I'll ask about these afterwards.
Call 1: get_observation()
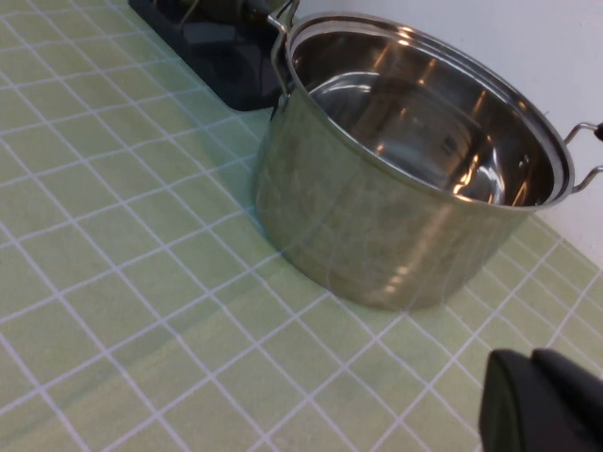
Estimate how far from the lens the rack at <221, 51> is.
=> 580 millimeters
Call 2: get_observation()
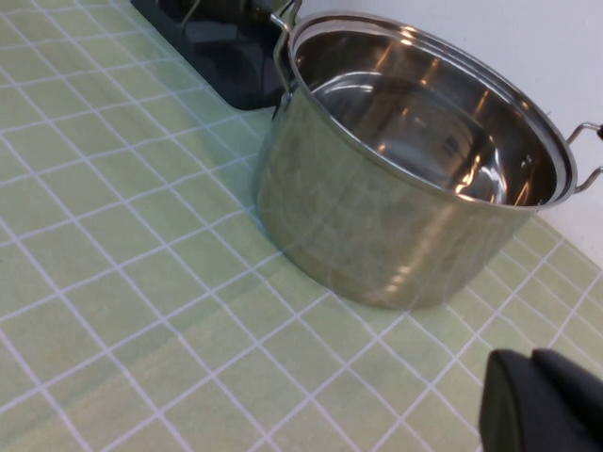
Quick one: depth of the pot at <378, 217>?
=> 370 millimeters
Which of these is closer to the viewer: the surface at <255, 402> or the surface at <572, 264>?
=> the surface at <255, 402>
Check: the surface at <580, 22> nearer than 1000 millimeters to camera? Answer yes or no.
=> yes
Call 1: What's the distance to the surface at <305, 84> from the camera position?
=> 453 millimeters
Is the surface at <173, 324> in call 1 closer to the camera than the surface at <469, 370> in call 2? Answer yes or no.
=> yes
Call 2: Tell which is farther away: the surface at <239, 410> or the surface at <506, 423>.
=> the surface at <239, 410>
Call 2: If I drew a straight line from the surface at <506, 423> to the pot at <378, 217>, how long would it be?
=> 275 millimeters
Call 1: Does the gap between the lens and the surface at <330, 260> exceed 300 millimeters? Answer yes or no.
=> yes
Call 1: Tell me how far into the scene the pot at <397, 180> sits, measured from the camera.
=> 346 millimeters
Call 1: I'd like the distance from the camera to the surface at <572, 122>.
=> 586 millimeters
